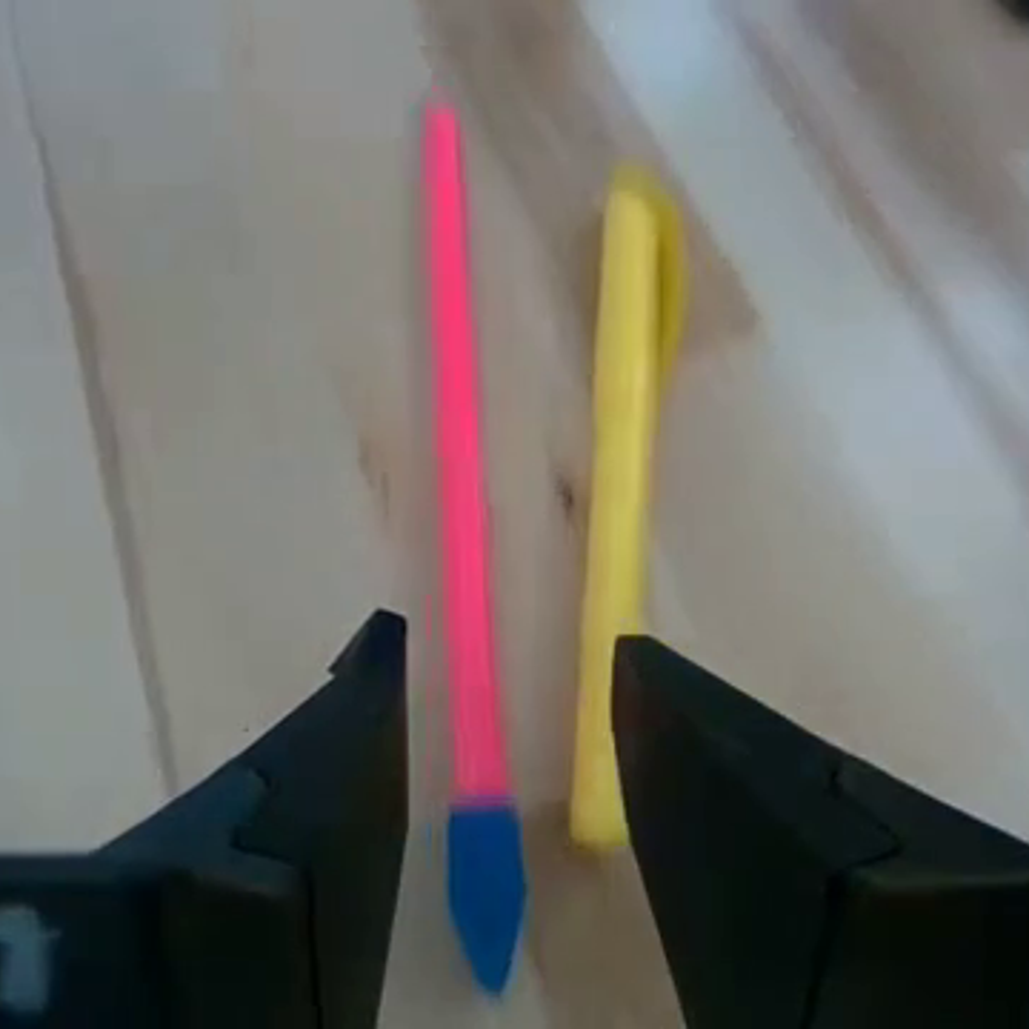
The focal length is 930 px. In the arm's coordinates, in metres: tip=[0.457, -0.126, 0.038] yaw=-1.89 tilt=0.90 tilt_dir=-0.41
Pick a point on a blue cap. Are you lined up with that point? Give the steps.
Blue cap: pixel (481, 887)
Where the gripper would land if lowered straight down: (480, 776)
Offset right in the picture ≈ -0.001 m
Offset up in the picture ≈ -0.017 m
Picture right, in the arm's axes = (cos(yaw), sin(yaw)) = (cos(-1.89), sin(-1.89)) = (-0.314, -0.949)
Picture up, in the arm's axes = (-sin(yaw), cos(yaw)) = (0.949, -0.314)
Move = offset right * picture right + offset up * picture up = -0.001 * (-0.314, -0.949) + (-0.017) * (0.949, -0.314) = (-0.016, 0.006) m
New position = tip + move = (0.457, -0.126) + (-0.016, 0.006) = (0.441, -0.120) m
Length of the move = sqrt((-0.016)^2 + 0.006^2) = 0.017 m
Lined up (within 0.02 m)? 0.017 < 0.02, so yes
